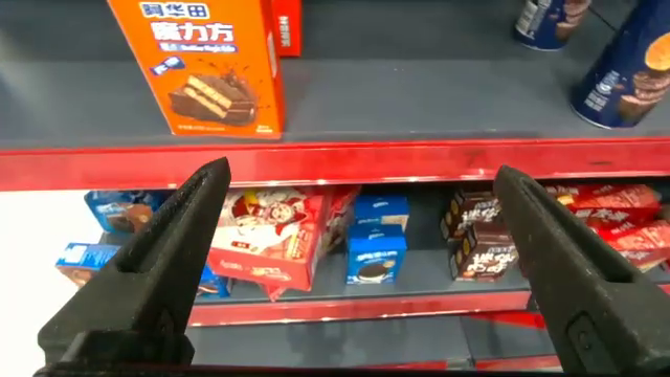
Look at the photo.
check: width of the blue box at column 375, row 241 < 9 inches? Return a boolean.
true
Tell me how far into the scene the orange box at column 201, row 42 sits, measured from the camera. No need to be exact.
approx. 10 inches
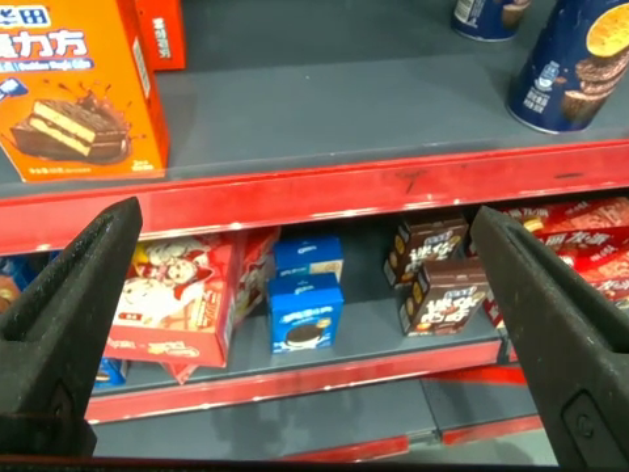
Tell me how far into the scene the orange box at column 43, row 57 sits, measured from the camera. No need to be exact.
approx. 9 inches
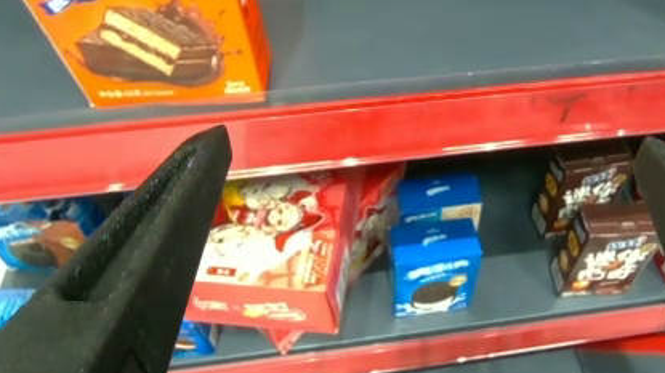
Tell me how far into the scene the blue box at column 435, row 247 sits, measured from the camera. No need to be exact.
approx. 22 inches
